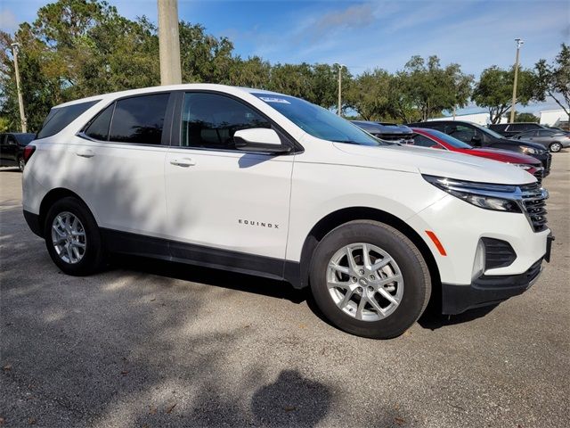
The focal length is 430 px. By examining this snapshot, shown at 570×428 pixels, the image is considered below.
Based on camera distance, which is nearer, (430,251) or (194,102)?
(430,251)

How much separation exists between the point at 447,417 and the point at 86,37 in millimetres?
41905

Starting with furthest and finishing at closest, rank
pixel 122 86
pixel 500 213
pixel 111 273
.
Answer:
pixel 122 86, pixel 111 273, pixel 500 213

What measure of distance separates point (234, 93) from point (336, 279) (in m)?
1.74

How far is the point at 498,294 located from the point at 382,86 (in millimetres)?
45514

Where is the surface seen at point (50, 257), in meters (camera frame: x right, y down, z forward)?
(-2.70, 0.50, 4.98)

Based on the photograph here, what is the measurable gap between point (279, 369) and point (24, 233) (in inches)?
207

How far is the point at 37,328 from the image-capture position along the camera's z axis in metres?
3.27

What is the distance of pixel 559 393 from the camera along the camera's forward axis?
2.46m

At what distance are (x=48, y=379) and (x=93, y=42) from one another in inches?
1529

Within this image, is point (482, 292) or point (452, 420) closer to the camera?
point (452, 420)

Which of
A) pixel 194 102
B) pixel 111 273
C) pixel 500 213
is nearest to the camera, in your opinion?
pixel 500 213

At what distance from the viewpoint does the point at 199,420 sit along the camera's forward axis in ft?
7.38

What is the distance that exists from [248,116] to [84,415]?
235cm

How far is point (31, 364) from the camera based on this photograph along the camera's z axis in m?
2.78

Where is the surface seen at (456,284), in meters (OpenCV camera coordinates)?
(1.10, 0.46, 2.79)

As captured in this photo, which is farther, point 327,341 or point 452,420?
point 327,341

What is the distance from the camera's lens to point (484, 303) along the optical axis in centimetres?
285

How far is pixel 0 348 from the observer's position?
2988 mm

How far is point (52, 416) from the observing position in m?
2.27

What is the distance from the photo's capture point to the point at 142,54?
103 feet

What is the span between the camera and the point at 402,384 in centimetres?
257

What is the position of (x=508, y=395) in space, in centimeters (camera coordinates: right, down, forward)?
(127, 103, 246)
